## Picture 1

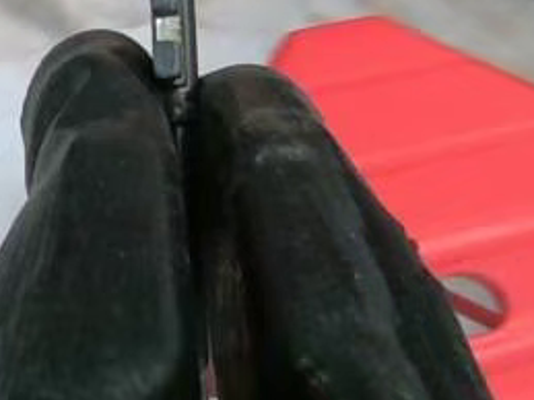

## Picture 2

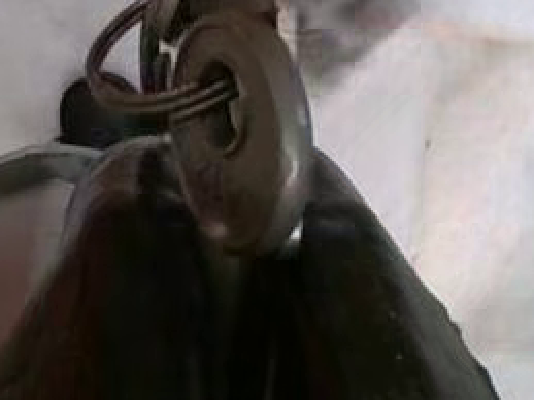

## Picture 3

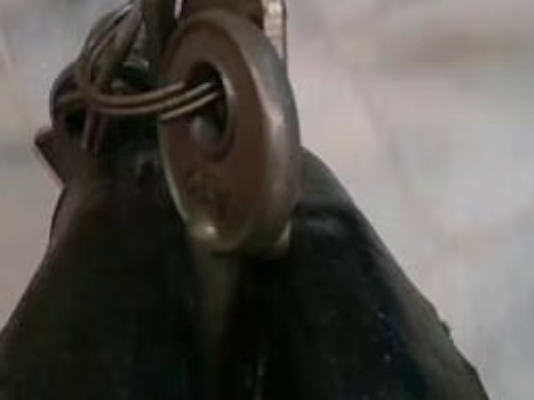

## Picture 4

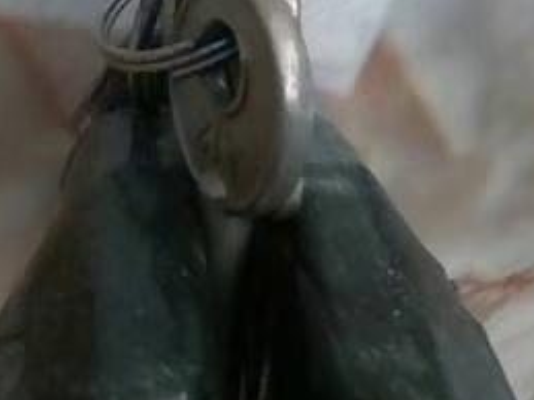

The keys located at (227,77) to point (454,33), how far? 9 cm
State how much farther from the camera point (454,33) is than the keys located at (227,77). 8 cm
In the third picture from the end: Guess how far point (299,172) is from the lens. 7 cm
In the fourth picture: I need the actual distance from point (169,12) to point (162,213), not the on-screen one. 4 cm
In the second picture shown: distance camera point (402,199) 69 cm
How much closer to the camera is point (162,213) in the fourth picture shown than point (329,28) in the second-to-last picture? 68 cm
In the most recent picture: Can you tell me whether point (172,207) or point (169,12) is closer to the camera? point (172,207)
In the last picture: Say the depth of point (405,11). 15 cm
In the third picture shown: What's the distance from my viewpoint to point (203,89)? 7 cm
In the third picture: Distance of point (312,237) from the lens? 7 cm
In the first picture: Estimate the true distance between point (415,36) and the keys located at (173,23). 38 cm
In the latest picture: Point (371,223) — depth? 7 cm
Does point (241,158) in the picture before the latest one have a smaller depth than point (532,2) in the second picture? yes
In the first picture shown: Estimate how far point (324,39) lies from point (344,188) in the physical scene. 39 cm
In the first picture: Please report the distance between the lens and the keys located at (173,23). 9 cm
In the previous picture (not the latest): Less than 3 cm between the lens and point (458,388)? no
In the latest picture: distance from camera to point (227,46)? 8 cm
